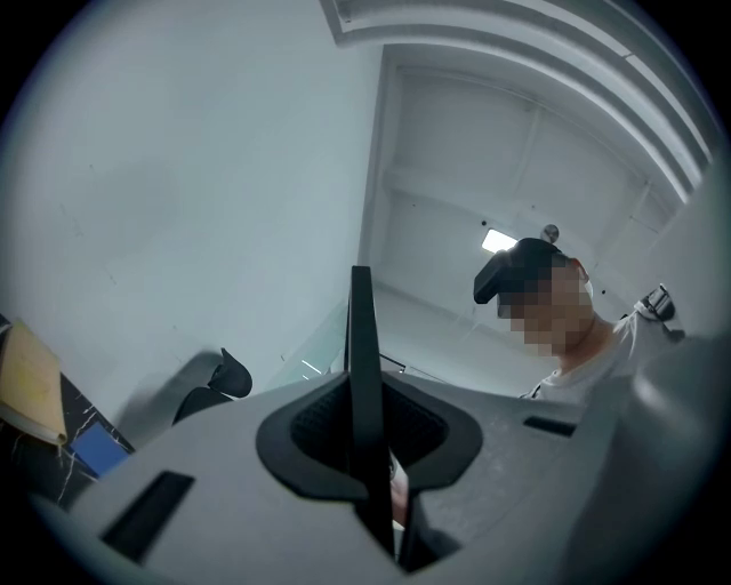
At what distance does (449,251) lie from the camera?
84.42 inches

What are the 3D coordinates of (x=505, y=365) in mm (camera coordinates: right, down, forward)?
(2268, 1213, 2217)

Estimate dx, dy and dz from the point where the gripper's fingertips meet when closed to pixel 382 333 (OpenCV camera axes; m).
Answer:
(0.242, 0.586, 2.416)

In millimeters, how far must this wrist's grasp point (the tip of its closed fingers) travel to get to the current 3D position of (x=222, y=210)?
689

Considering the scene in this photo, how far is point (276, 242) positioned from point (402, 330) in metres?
2.238

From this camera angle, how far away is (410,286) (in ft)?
9.148

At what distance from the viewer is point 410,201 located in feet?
6.596

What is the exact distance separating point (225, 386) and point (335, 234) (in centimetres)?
110.5

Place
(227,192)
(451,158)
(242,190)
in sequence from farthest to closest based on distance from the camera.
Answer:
(451,158), (242,190), (227,192)

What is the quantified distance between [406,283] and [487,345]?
1722 mm

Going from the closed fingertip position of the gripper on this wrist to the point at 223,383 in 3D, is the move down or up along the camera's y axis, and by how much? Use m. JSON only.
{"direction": "down", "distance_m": 0.338}

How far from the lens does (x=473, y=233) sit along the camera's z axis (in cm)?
184.0

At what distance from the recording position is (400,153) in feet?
5.464

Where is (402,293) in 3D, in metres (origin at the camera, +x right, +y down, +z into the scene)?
(0.643, 0.046, 2.932)

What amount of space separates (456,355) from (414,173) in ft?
8.311

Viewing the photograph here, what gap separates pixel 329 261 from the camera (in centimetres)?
127.9

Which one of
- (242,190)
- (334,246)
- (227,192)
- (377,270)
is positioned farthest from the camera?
(377,270)

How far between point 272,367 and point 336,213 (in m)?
1.167

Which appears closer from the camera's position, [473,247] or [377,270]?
[473,247]

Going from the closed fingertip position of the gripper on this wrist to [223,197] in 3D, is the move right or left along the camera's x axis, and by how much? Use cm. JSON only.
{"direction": "left", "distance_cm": 48.4}

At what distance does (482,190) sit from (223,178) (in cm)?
215.0

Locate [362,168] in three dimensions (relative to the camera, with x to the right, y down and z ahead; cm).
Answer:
(-2.0, -90.2, 112.1)

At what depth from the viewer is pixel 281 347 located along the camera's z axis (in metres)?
1.112

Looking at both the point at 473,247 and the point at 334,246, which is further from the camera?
the point at 473,247

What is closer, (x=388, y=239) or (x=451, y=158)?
(x=451, y=158)

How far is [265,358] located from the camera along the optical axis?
3.223ft

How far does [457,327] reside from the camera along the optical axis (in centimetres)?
264.5
